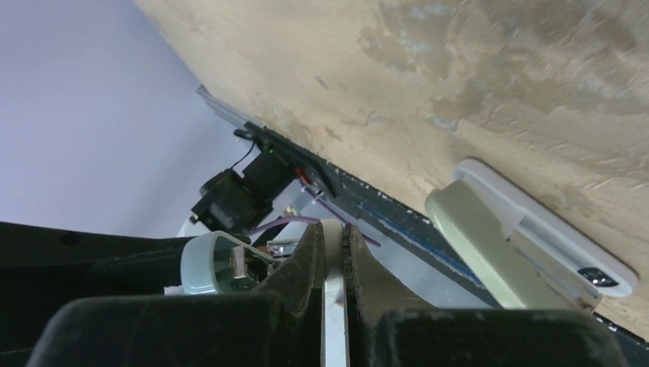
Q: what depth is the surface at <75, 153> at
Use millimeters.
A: 635mm
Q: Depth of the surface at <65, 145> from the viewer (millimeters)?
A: 622mm
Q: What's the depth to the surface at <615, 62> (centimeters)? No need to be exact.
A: 11cm
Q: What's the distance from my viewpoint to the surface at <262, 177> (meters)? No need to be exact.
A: 0.52m
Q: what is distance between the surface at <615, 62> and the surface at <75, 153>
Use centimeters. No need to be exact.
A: 74cm
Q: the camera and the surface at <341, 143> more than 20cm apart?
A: yes
